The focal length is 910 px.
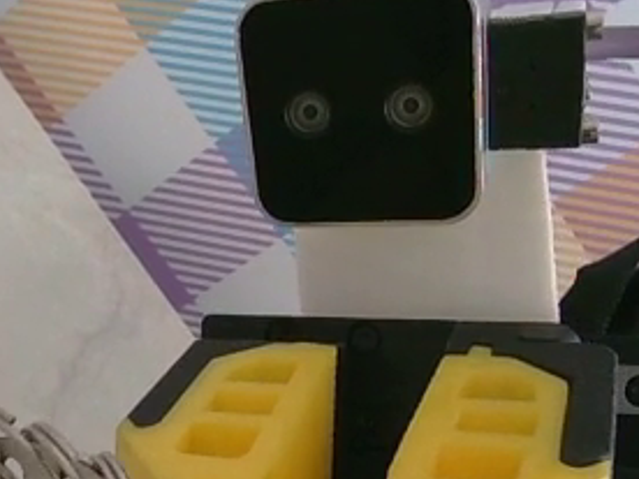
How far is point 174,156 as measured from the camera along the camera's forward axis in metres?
0.704

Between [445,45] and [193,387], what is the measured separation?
0.073 meters

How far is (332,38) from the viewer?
16.7cm

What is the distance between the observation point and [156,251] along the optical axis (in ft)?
2.363

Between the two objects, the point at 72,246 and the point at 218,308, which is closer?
the point at 72,246

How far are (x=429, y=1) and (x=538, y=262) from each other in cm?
5.1

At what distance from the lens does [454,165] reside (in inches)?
6.68

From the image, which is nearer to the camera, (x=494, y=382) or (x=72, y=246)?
(x=494, y=382)

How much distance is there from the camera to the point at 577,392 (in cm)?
13.0

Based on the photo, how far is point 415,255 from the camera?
17.9 cm

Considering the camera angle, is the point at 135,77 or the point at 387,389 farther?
the point at 135,77

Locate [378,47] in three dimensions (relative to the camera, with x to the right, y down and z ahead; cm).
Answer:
(1.0, -3.3, 16.6)

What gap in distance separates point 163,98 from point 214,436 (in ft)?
1.956

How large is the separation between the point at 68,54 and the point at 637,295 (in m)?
0.560

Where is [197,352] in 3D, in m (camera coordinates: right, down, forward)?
(-0.021, 0.019, 0.153)

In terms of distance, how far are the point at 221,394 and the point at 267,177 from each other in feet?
0.173

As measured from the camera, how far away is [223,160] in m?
0.699

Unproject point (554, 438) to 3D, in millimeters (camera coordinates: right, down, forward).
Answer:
(30, 25, 116)

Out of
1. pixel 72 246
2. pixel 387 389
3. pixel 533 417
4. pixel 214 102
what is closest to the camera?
pixel 533 417

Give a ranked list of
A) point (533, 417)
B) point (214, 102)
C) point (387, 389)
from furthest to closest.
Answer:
point (214, 102) > point (387, 389) > point (533, 417)

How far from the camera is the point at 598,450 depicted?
0.369 feet

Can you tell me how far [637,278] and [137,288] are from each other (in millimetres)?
426

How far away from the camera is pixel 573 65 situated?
6.45 inches
